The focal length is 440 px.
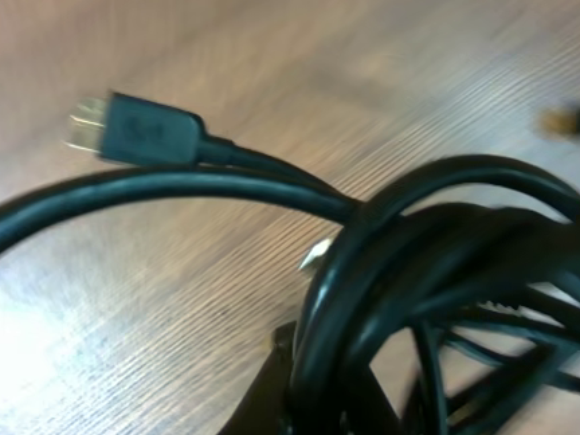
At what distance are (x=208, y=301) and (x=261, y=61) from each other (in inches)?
5.14

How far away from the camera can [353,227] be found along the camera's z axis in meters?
0.095

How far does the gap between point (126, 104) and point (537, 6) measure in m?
0.257

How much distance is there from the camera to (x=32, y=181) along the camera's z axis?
225mm

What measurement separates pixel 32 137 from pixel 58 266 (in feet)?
0.216

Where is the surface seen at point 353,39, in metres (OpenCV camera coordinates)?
(0.035, -0.098, 0.236)

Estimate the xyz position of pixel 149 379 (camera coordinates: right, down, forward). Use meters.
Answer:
(-0.072, 0.084, 0.232)

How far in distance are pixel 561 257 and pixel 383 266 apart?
0.136 ft

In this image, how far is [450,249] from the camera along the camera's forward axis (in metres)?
0.094

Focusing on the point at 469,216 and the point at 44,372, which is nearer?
the point at 469,216

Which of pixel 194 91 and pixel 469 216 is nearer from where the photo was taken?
pixel 469 216

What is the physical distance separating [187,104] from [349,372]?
18.7 cm

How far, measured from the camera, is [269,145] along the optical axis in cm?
23.4

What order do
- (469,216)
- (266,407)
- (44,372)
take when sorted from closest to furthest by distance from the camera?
(266,407)
(469,216)
(44,372)

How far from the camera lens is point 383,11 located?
0.237 metres

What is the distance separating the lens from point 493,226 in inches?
3.80

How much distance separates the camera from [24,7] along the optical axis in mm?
223

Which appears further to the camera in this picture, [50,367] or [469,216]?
[50,367]

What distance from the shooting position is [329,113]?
236 millimetres

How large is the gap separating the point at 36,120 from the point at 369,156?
0.564ft

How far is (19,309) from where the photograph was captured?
8.91 inches

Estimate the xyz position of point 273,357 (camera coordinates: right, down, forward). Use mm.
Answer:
(-3, 27, 83)

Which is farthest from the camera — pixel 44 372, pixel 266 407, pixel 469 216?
pixel 44 372
